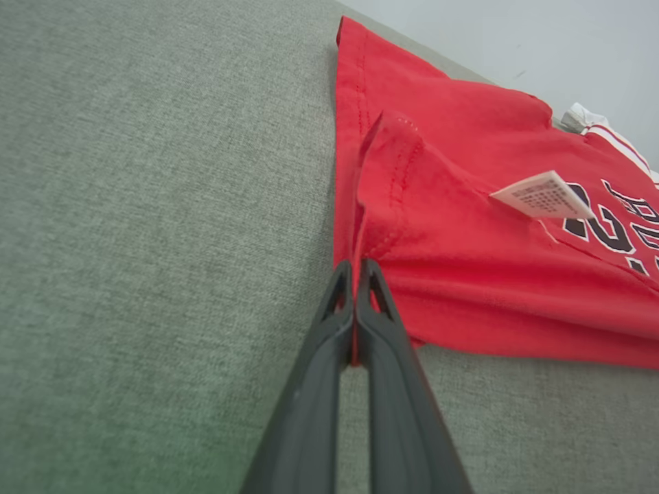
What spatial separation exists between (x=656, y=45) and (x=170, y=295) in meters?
0.743

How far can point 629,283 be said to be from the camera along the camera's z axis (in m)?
0.166

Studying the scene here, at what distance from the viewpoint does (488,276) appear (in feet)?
0.478

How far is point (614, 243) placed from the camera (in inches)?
7.86

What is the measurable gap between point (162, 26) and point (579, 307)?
0.242 meters

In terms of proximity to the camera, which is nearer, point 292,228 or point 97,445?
point 97,445

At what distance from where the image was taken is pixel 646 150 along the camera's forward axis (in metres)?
0.584

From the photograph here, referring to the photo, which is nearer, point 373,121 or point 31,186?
point 31,186

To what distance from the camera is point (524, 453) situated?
0.116 m

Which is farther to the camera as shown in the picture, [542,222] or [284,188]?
[542,222]

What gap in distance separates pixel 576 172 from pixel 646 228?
69 mm

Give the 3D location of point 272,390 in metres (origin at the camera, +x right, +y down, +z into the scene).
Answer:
(-0.017, 0.044, 0.101)

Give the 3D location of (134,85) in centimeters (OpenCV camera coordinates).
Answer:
(-8.0, -6.6, 14.1)

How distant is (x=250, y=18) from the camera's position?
8.15 inches

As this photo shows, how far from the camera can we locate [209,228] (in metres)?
0.118

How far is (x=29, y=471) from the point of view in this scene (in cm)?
7.4

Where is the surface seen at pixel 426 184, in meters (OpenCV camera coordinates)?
(0.047, -0.030, 0.160)

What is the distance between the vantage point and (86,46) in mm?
145

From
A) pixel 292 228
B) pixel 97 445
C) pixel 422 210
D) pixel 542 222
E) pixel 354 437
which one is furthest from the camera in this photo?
pixel 542 222

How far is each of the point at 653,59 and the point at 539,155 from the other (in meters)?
0.503

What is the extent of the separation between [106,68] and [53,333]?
11.0 centimetres

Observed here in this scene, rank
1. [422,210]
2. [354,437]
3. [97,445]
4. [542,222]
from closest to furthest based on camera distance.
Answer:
[97,445] < [354,437] < [422,210] < [542,222]

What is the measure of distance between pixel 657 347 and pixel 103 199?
0.867 ft
